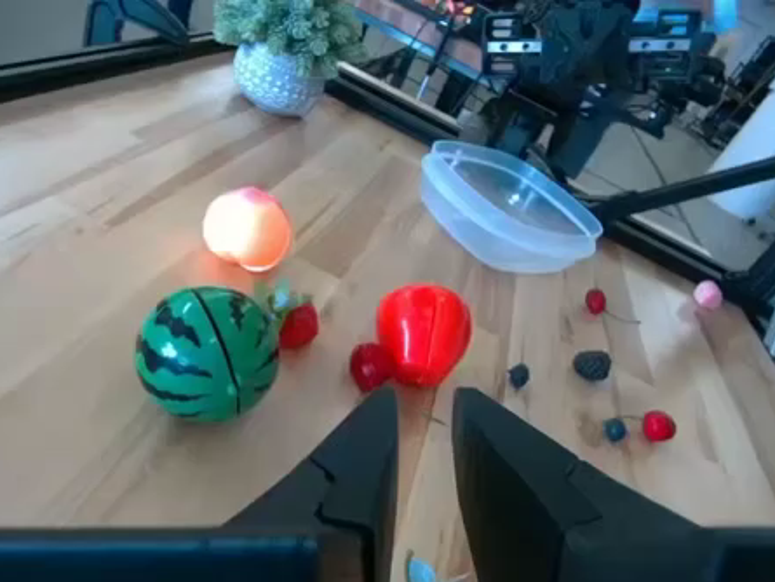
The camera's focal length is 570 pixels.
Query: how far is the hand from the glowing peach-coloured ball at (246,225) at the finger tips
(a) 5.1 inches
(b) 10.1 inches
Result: b
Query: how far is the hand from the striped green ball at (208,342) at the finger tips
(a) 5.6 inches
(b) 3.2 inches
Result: a
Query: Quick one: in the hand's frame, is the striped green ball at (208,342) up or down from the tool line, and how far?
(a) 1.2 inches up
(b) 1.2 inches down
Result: b
